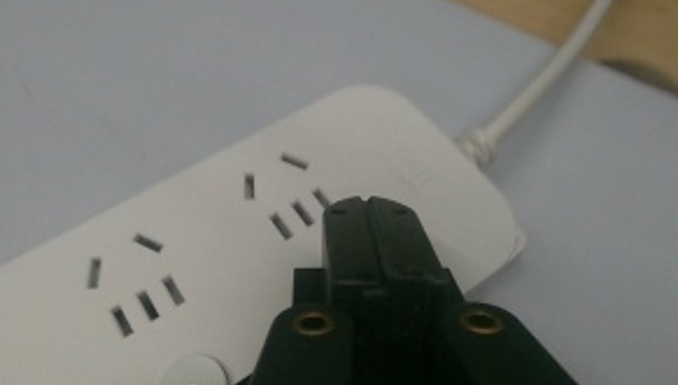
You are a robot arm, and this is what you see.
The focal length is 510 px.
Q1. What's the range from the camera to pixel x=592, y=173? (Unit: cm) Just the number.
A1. 17.8

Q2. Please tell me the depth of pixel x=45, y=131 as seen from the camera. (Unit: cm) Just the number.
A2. 17.3

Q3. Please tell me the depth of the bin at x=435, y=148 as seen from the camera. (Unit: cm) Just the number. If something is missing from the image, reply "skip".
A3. skip

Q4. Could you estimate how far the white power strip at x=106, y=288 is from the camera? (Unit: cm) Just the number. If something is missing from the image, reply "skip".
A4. 11.2

